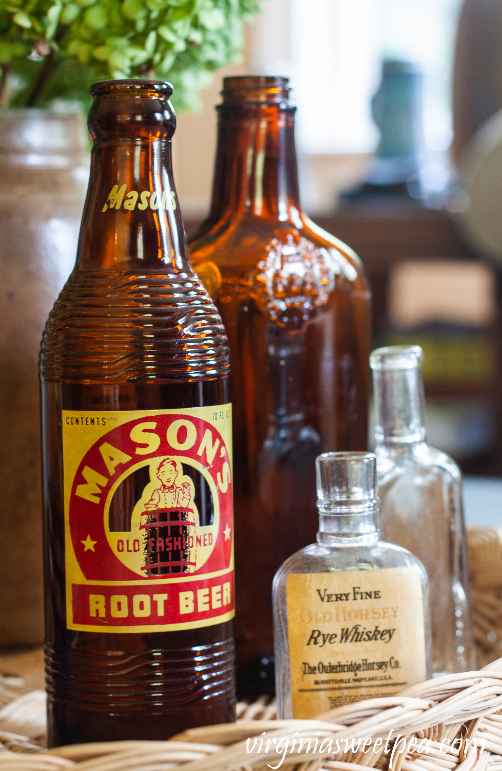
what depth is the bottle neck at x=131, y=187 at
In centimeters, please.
approx. 51.9cm
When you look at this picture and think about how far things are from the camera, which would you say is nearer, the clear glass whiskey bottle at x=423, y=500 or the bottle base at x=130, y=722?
the bottle base
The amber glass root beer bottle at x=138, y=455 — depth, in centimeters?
approx. 50.3cm
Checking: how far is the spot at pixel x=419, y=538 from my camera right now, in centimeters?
approx. 61.1cm
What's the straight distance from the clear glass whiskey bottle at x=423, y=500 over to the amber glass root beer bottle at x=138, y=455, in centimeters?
approx. 15.7cm
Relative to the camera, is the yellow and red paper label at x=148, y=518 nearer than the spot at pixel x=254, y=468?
yep
